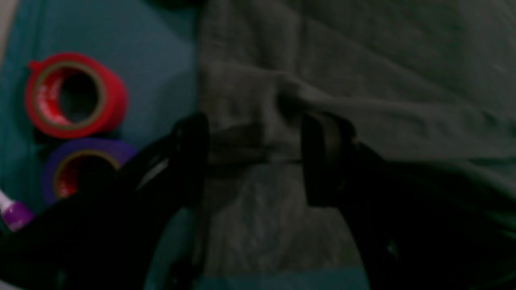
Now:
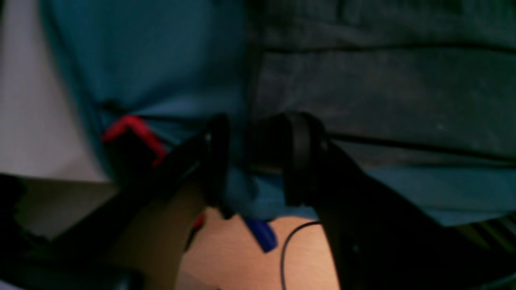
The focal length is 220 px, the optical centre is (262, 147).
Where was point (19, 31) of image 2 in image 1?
out of view
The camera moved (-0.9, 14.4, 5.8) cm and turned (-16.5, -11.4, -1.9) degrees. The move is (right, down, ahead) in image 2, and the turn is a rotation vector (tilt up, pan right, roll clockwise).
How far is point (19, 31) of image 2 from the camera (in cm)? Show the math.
Same point in image 1: out of view, so can't triangulate
Estimated depth ≈ 13.5 cm
